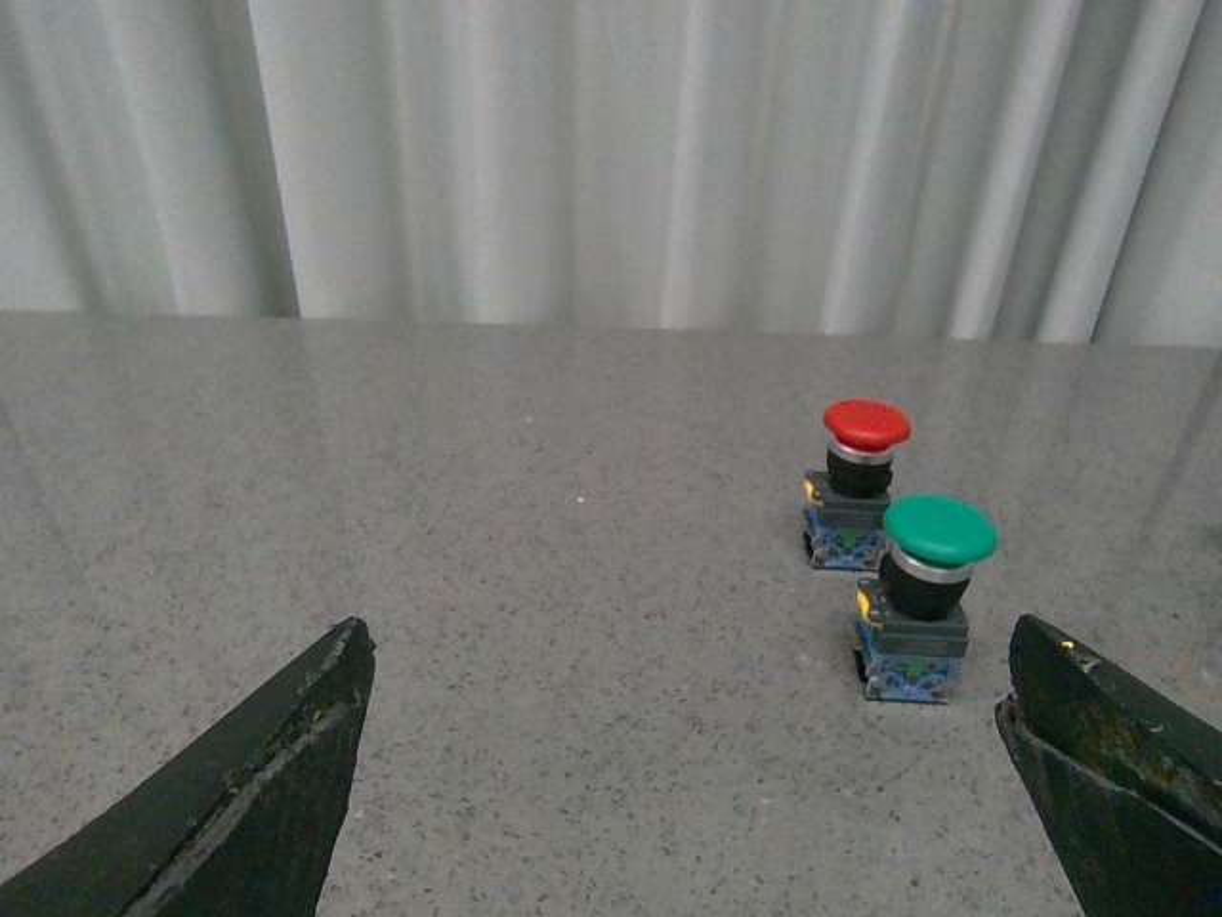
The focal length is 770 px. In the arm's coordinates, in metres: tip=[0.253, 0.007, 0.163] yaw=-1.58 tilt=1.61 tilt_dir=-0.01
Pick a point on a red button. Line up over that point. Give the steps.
Red button: at (860, 480)
Spot straight below the gripper: below the picture
Error right in the picture: about 0.108 m
Error up in the picture: about 0.224 m
Picture right, in the arm's axes = (cos(yaw), sin(yaw)) = (cos(-1.58), sin(-1.58)) = (-0.009, -1.000)
Picture up, in the arm's axes = (-sin(yaw), cos(yaw)) = (1.000, -0.009)
Move = error right * picture right + error up * picture up = 0.108 * (-0.009, -1.000) + 0.224 * (1.000, -0.009) = (0.223, -0.110) m
Goal = tip + move = (0.253, 0.007) + (0.223, -0.110) = (0.476, -0.103) m
Distance to move = sqrt(0.223^2 + (-0.110)^2) = 0.249 m
Lined up already (within 0.02 m)? 0.249 >= 0.02, so no
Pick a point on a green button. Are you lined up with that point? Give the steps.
Green button: at (927, 595)
Spot straight below the gripper: below the picture
Error right in the picture: about 0.107 m
Error up in the picture: about 0.138 m
Picture right, in the arm's axes = (cos(yaw), sin(yaw)) = (cos(-1.58), sin(-1.58)) = (-0.009, -1.000)
Picture up, in the arm's axes = (-sin(yaw), cos(yaw)) = (1.000, -0.009)
Move = error right * picture right + error up * picture up = 0.107 * (-0.009, -1.000) + 0.138 * (1.000, -0.009) = (0.137, -0.108) m
Goal = tip + move = (0.253, 0.007) + (0.137, -0.108) = (0.390, -0.101) m
Distance to move = sqrt(0.137^2 + (-0.108)^2) = 0.174 m
Lined up (within 0.02 m)? 0.174 >= 0.02, so no
